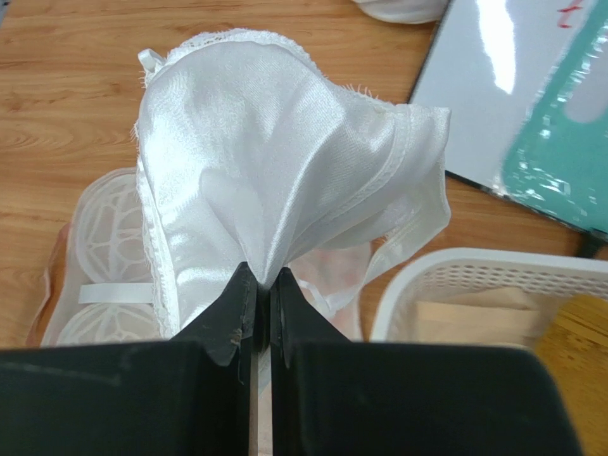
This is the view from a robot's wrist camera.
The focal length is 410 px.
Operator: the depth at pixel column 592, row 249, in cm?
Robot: around 39.7cm
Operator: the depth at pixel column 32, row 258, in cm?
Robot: around 52.3cm
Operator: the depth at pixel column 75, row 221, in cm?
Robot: around 49.5cm
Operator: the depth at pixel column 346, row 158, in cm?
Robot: around 13.1cm
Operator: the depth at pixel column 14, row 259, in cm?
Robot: around 52.7cm
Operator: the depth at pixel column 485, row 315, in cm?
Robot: around 37.1cm
